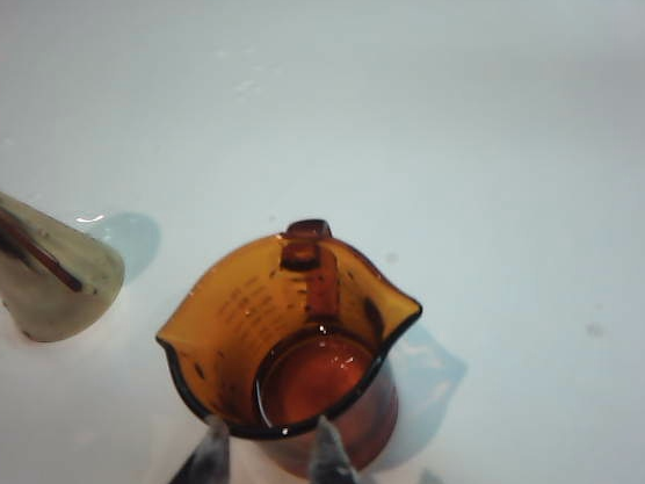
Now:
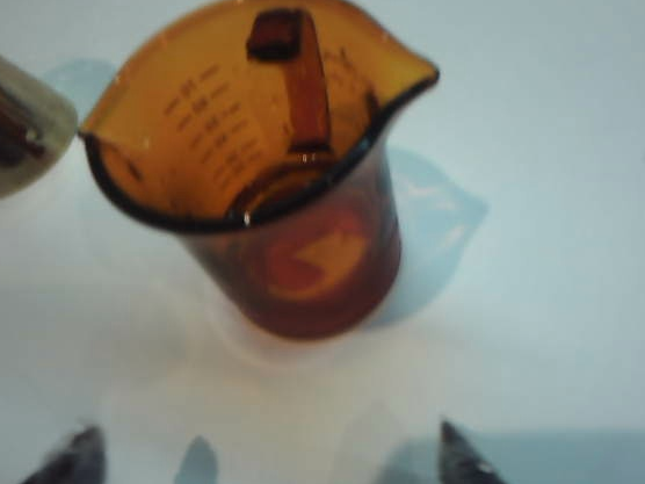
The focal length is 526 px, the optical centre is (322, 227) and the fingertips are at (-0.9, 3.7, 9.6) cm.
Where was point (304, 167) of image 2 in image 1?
[320, 334]
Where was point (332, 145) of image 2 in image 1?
[341, 320]
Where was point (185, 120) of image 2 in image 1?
[232, 314]
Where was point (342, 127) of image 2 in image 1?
[350, 313]
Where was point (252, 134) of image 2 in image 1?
[279, 313]
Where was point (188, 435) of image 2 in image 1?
out of view
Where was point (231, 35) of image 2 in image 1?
[268, 257]
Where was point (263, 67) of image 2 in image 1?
[291, 273]
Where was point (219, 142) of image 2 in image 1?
[255, 322]
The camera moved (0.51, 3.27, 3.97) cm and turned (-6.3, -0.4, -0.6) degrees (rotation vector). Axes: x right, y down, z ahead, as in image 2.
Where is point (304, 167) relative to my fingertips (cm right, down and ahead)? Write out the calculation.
Same point in image 1: (320, 334)
Lens distortion: small
Without the rotation = (320, 334) rotated by (6.3, 0.4, 0.6) degrees = (323, 275)
Parallax in y = 275 - 167 = 108 px
Pixels from centre = 275 - 227 = 48 px
Depth = (focal length · move down - pixels from centre · move ahead) / parallax = (526 · 3.27 - 48 · 3.97) / 108 = (1720.02 - 190.56) / 108 = 1529.46 / 108 = 14.2 cm
Right of the camera = (x - centre x) · depth / focal length = (304 - 322) · 14.2 / 526 = -0.5 cm
Down from the camera = (y - centre y) · depth / focal length = (167 - 227) · 14.2 / 526 = -1.6 cm
Offset = (right, down, depth) - fingertips = (-0.5, -1.6, 14.2) - (-0.9, 3.7, 9.6) = (0.4, -5.3, 4.6) cm
Between the fingers? no
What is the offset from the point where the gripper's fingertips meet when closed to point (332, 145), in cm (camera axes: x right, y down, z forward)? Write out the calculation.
Same point in image 1: (341, 320)
Lens distortion: small
Without the rotation = (341, 320) rotated by (6.3, 0.4, 0.6) degrees = (344, 261)
Parallax in y = 261 - 145 = 116 px
Pixels from centre = 261 - 227 = 34 px
Depth = (focal length · move down - pixels from centre · move ahead) / parallax = (526 · 3.27 - 34 · 3.97) / 116 = (1720.02 - 134.98) / 116 = 1585.04 / 116 = 13.7 cm
Right of the camera = (x - centre x) · depth / focal length = (332 - 322) · 13.7 / 526 = 0.3 cm
Down from the camera = (y - centre y) · depth / focal length = (145 - 227) · 13.7 / 526 = -2.1 cm
Offset = (right, down, depth) - fingertips = (0.3, -2.1, 13.7) - (-0.9, 3.7, 9.6) = (1.2, -5.8, 4.1) cm
Between the fingers? no
